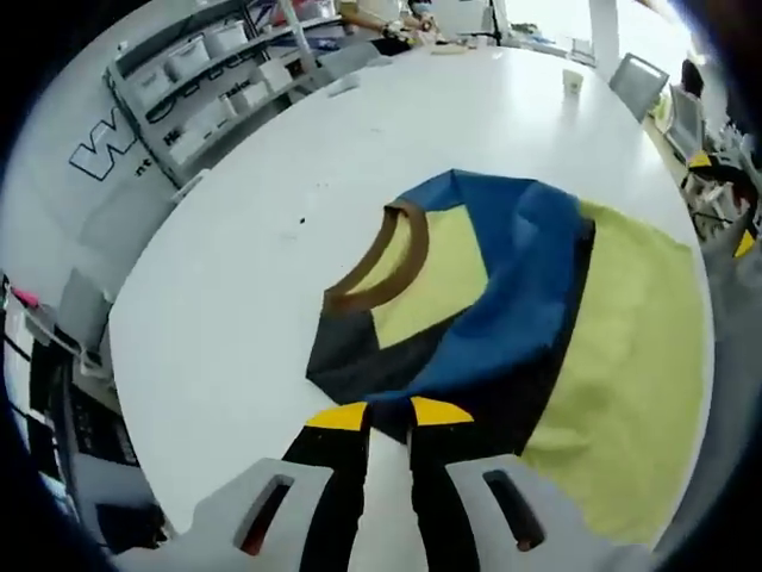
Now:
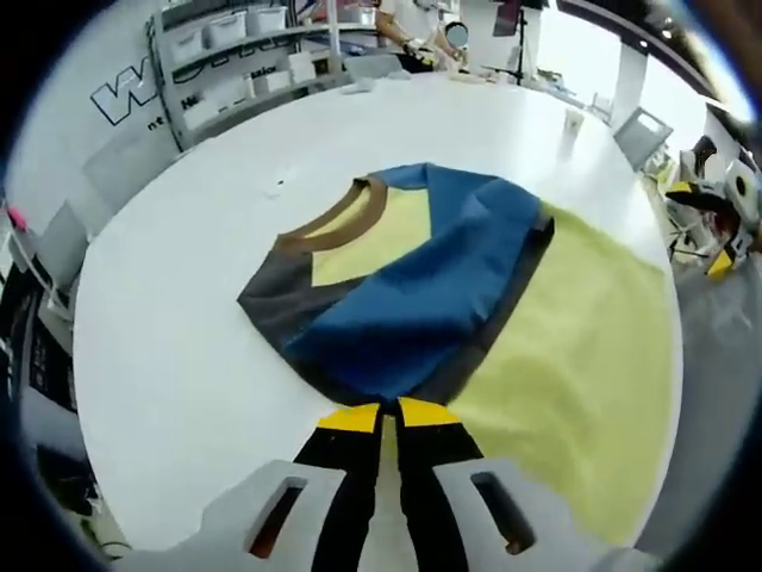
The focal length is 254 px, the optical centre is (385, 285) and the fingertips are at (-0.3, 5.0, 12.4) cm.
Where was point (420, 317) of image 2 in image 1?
[494, 366]
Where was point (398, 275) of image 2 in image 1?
[468, 329]
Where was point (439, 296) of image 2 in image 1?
[509, 339]
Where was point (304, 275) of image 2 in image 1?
[368, 338]
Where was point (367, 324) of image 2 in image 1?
[448, 384]
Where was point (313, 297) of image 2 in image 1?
[385, 361]
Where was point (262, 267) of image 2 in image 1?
[319, 333]
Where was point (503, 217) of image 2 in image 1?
[552, 234]
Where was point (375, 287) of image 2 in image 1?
[450, 348]
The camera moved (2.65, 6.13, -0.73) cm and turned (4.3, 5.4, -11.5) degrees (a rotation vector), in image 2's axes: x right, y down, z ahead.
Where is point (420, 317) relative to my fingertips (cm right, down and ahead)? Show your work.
Match in image 1: (494, 366)
Lens distortion: too large to triangulate
Depth ≈ 16.4 cm
Right of the camera = (x − centre x) × depth ÷ focal length = (420 − 385) × 16.4 ÷ 254 = 2.3 cm
Down from the camera = (y − centre y) × depth ÷ focal length = (317 − 285) × 16.4 ÷ 254 = 2.1 cm
Offset = (right, down, depth) − fingertips = (2.3, 2.1, 16.4) − (-0.3, 5.0, 12.4) = (2.6, -2.9, 4.0) cm
Is that point where the fingertips would close? no
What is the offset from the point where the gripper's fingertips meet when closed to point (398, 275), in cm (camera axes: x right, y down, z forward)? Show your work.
Match in image 1: (468, 329)
Lens distortion: small
Without the rotation = (468, 329) rotated by (-4.3, -5.4, 11.5) degrees = (431, 361)
Shift in y = 361 − 275 = 86 px
Pixels from centre = 361 − 285 = 76 px
Depth = (focal length × move down − pixels from centre × move ahead) ÷ shift = (254 × 6.13 − 76 × (-0.73)) ÷ 86 = (1557.02 − (-55.48)) ÷ 86 = 1612.5 ÷ 86 = 18.8 cm
Right of the camera = (x − centre x) × depth ÷ focal length = (398 − 385) × 18.8 ÷ 254 = 1.0 cm
Down from the camera = (y − centre y) × depth ÷ focal length = (275 − 285) × 18.8 ÷ 254 = -0.7 cm
Offset = (right, down, depth) − fingertips = (1.0, -0.7, 18.8) − (-0.3, 5.0, 12.4) = (1.3, -5.7, 6.4) cm
Is that point where the fingertips would close? no
